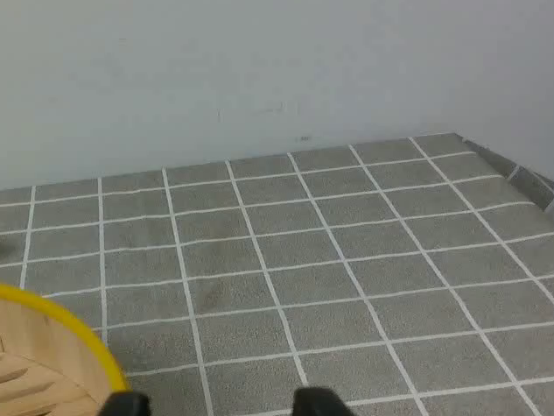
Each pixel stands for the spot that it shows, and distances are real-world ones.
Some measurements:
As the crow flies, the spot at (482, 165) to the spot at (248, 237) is 7.4 inches.
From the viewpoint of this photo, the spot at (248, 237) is 19.4 inches away.
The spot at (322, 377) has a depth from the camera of 15.0 inches.
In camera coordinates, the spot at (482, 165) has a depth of 22.7 inches.
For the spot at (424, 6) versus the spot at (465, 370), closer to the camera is the spot at (465, 370).
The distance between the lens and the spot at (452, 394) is 14.7 inches.
